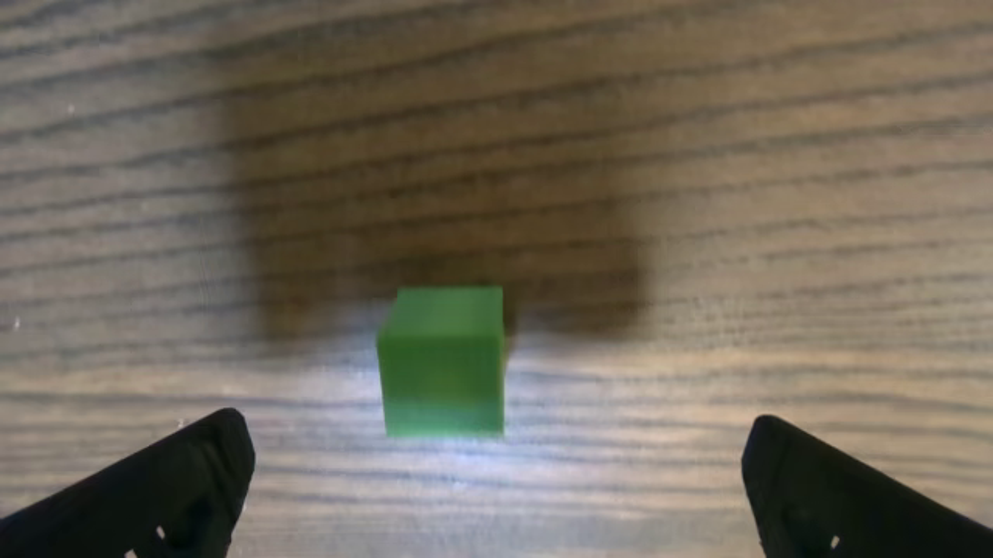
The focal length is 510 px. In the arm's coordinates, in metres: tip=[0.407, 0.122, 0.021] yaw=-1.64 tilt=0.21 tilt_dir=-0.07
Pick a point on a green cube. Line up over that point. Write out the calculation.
Green cube: pixel (446, 360)
Spot straight below the gripper: (496, 413)
Offset right in the picture ≈ -0.011 m
Offset up in the picture ≈ 0.011 m
Picture right, in the arm's axes = (cos(yaw), sin(yaw)) = (cos(-1.64), sin(-1.64)) = (-0.069, -0.998)
Picture up, in the arm's axes = (-sin(yaw), cos(yaw)) = (0.998, -0.069)
Move = offset right × picture right + offset up × picture up = -0.011 × (-0.069, -0.998) + 0.011 × (0.998, -0.069) = (0.012, 0.010) m
Target = tip + move = (0.407, 0.122) + (0.012, 0.010) = (0.419, 0.132) m
Distance to move = √(0.012² + 0.010²) = 0.016 m
Lined up before moving (within 0.02 m)? 0.016 < 0.02, so yes
